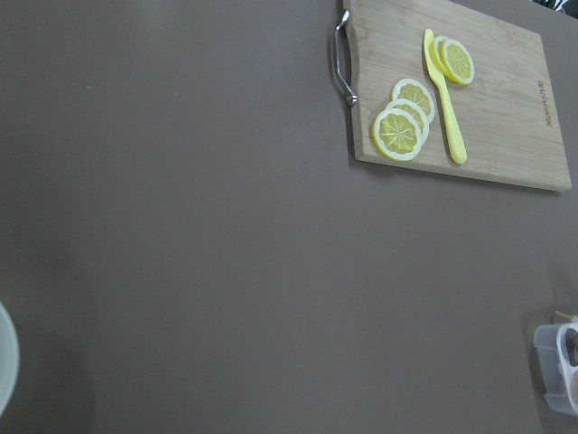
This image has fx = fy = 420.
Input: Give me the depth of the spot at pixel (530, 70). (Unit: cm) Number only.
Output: 58.2
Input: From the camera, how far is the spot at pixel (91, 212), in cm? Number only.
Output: 32.7
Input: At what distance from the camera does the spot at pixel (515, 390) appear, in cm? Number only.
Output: 45.5
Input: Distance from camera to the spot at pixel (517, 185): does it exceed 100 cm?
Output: No.
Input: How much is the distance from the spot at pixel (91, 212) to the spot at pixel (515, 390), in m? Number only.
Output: 0.461
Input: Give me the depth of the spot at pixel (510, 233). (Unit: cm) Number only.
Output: 51.1
